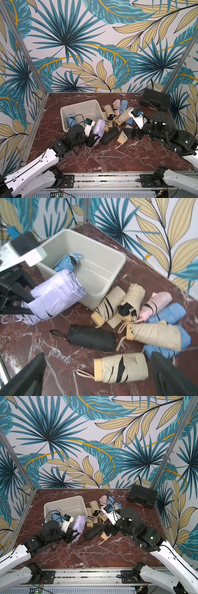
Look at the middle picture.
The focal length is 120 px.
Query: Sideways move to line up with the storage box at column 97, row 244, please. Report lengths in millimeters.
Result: left 9
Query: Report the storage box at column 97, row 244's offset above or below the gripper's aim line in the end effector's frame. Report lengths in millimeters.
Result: up 36
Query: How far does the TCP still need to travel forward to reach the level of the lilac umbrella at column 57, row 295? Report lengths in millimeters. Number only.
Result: 140
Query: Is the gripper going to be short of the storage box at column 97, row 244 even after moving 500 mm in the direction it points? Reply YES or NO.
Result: NO.
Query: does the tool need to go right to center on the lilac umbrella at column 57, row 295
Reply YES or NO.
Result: NO.
